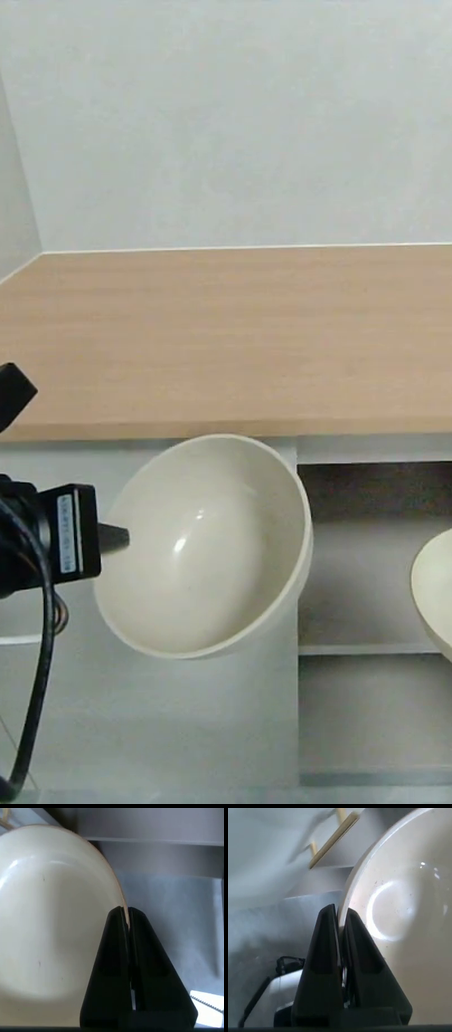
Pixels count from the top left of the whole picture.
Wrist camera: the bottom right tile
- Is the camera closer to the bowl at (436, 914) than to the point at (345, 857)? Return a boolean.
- True
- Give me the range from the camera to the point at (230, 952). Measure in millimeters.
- 742 mm
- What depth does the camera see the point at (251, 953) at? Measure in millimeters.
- 779 mm
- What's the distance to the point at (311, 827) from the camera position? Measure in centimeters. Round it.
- 25 cm
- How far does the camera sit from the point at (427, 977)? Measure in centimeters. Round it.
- 16 cm
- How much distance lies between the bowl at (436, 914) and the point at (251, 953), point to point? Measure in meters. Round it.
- 0.76 m
